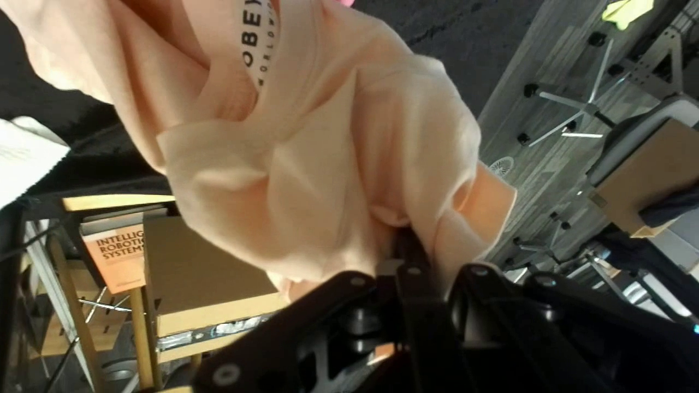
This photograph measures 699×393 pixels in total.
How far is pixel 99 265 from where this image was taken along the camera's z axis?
108.3cm

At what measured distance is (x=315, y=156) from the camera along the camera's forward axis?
0.149 metres

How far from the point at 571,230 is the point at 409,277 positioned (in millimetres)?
3975

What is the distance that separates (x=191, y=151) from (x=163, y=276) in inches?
34.90

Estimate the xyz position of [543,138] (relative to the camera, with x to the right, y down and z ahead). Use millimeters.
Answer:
(1029, -325, 2158)

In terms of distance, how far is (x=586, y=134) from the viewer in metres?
2.354

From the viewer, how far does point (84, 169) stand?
0.411 meters

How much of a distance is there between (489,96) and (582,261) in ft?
12.569

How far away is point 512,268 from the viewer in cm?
366.2

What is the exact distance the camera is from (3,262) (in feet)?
1.117

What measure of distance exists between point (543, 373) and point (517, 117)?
2094 mm

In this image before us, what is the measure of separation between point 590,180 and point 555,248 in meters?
2.155

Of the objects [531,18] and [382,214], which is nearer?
[382,214]

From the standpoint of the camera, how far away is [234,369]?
8.5 cm

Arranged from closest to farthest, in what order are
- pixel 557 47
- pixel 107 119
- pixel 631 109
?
1. pixel 107 119
2. pixel 557 47
3. pixel 631 109

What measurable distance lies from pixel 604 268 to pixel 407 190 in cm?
421.8

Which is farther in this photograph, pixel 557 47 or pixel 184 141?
pixel 557 47

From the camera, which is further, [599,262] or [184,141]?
[599,262]

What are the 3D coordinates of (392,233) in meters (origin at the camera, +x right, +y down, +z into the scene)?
(0.015, 0.013, 0.154)

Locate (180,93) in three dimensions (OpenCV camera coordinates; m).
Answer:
(-0.070, -0.044, 0.165)

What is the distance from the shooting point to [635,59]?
2032 millimetres

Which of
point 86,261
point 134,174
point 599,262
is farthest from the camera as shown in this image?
point 599,262

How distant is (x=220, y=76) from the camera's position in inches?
6.39
